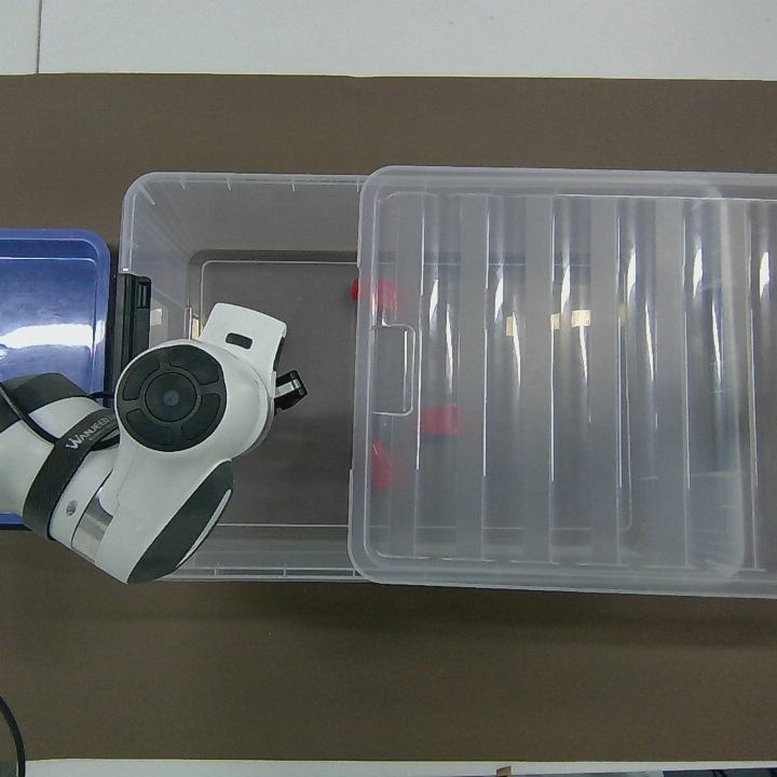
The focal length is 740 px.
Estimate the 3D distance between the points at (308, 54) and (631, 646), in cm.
79.1
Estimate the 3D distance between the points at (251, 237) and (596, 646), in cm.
61.0
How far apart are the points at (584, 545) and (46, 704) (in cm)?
60.2
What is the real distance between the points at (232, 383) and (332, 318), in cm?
39.2
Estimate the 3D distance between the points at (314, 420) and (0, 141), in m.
0.507
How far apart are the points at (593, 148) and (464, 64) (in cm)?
18.7
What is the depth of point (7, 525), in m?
0.825
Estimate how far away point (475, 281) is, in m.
0.692
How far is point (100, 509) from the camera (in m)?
0.491
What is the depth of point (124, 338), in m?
0.696
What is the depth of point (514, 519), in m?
0.657
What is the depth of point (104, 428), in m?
0.516
